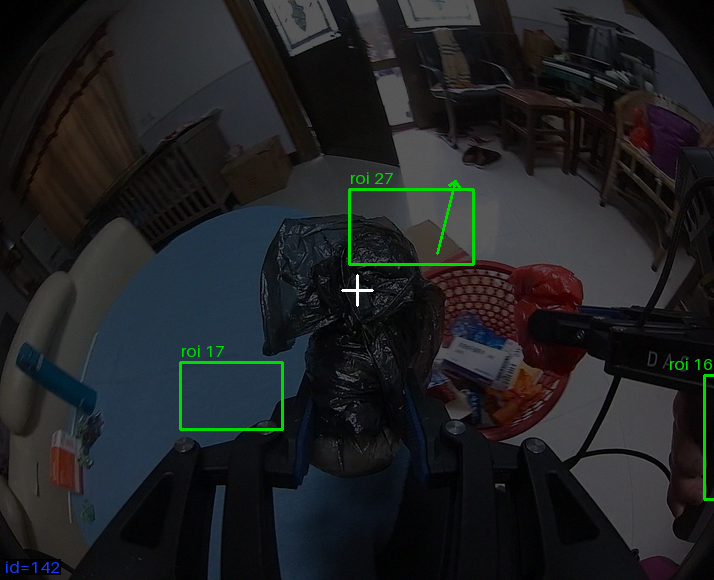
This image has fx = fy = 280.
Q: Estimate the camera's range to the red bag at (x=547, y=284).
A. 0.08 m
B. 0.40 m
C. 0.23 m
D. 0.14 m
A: D
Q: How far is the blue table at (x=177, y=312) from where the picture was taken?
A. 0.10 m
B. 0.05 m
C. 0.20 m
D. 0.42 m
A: D
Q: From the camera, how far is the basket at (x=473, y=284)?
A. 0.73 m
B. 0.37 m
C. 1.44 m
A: B
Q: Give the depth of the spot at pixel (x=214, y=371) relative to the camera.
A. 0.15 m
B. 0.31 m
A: B
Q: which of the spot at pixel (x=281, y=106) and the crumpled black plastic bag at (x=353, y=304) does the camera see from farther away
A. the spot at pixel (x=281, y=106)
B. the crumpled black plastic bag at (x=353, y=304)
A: A
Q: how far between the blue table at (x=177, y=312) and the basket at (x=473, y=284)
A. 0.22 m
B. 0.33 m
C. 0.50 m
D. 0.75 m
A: C
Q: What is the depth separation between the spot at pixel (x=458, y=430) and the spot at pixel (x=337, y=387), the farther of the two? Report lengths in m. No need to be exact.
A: 0.02 m
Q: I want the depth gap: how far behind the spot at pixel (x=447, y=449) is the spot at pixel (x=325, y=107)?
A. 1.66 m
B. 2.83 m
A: A
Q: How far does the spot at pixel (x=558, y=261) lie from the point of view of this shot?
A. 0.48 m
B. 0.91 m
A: B
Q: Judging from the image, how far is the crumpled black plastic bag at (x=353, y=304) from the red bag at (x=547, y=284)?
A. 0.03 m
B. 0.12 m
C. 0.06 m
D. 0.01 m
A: B
